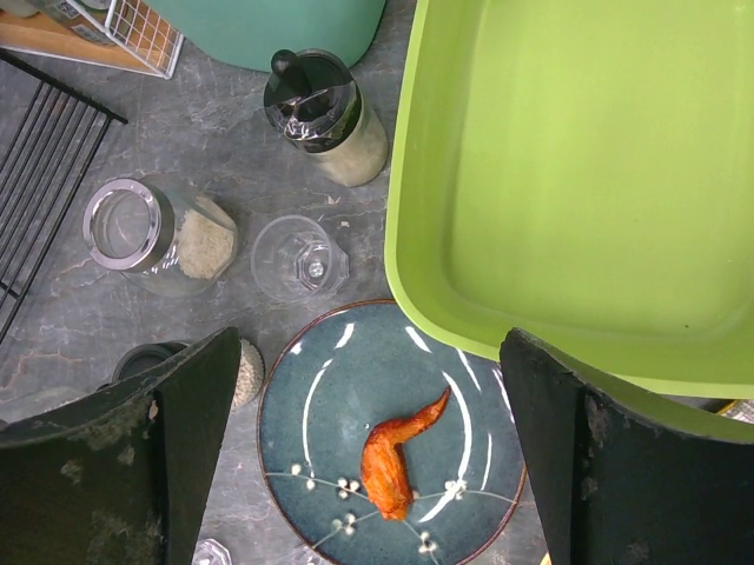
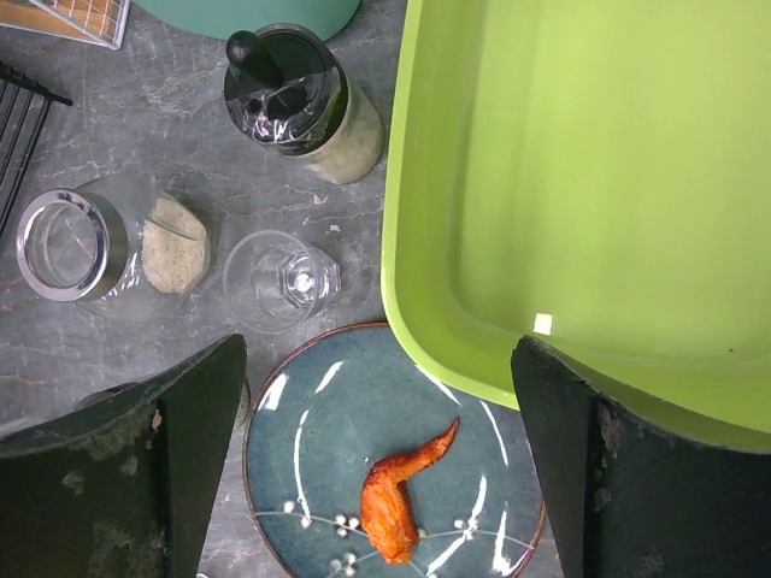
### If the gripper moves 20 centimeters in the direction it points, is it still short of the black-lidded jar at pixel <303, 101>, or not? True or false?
False.

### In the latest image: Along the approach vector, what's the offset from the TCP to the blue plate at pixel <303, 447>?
5.1 centimeters or so.

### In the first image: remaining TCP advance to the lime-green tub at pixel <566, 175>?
21.0 centimeters in the pointing direction.

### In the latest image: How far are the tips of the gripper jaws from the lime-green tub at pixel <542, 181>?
The fingertips are 21.7 centimeters from the lime-green tub at pixel <542, 181>.

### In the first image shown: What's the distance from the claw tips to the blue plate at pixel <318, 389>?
About 24.9 centimeters.

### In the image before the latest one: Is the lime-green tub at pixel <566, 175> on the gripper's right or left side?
I'd say right.

